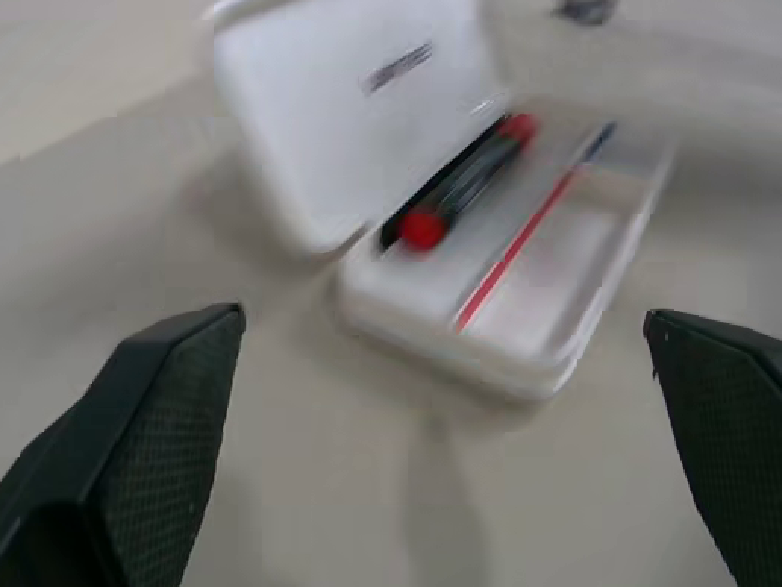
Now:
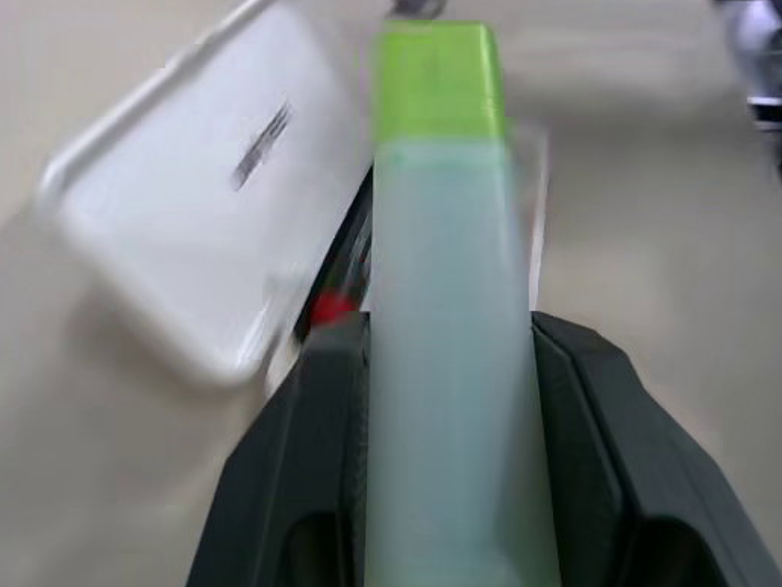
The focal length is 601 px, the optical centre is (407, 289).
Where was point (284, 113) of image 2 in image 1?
[428, 47]
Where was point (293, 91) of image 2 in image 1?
[442, 33]
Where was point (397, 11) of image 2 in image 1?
[562, 12]
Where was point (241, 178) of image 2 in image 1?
[374, 86]
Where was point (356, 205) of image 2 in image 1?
[471, 149]
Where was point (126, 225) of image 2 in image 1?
[266, 78]
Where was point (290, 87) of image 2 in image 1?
[442, 26]
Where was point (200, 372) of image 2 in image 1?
[289, 230]
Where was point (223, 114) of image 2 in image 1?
[376, 24]
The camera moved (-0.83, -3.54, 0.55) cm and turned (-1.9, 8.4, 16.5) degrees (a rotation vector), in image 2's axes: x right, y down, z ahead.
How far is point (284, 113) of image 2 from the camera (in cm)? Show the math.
Same point in image 1: (428, 47)
Lens distortion: small
With the camera's turn undone = (428, 47) rotated by (1.9, -8.4, -16.5) degrees = (266, 37)
Shift in y = 37 − 113 = -76 px
Pixels from centre = 37 − 289 = -252 px
Depth = (focal length × move down − pixels from centre × move ahead) / shift = (601 × (-3.54) − (-252) × 0.55) / (-76) = (-2127.54 − (-138.6)) / (-76) = -1988.94 / (-76) = 26.2 cm
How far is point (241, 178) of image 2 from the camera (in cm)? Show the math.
Same point in image 1: (374, 86)
Lens distortion: small
With the camera's turn undone = (374, 86) rotated by (1.9, -8.4, -16.5) degrees = (223, 90)
Shift in y = 90 − 178 = -88 px
Pixels from centre = 90 − 289 = -199 px
Depth = (focal length × move down − pixels from centre × move ahead) / shift = (601 × (-3.54) − (-199) × 0.55) / (-88) = (-2127.54 − (-109.45)) / (-88) = -2018.09 / (-88) = 22.9 cm
